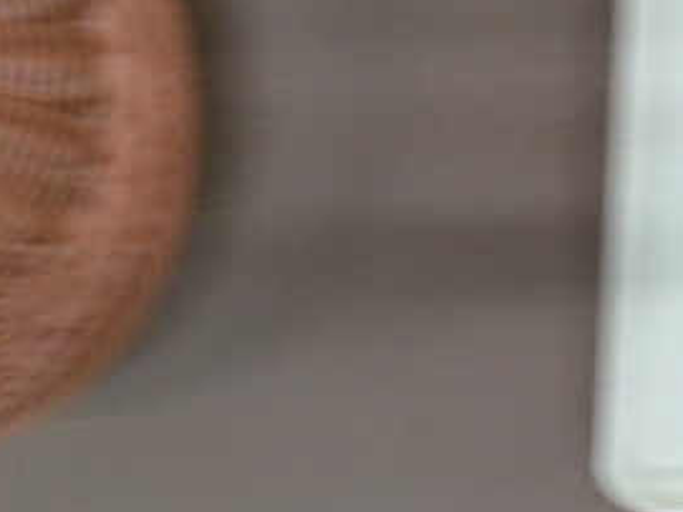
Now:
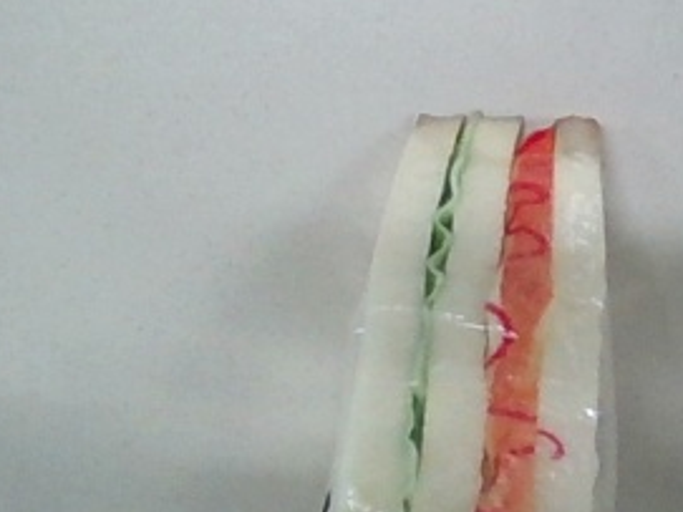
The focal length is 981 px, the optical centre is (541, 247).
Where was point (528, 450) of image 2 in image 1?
out of view
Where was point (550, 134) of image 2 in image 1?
out of view
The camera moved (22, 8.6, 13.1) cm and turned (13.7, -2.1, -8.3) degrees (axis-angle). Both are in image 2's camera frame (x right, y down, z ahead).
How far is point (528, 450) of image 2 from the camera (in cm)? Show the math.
Same point in image 1: out of view, so can't triangulate
Depth ≈ 19.1 cm
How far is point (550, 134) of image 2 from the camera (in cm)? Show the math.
Same point in image 1: out of view, so can't triangulate
Depth ≈ 23.7 cm
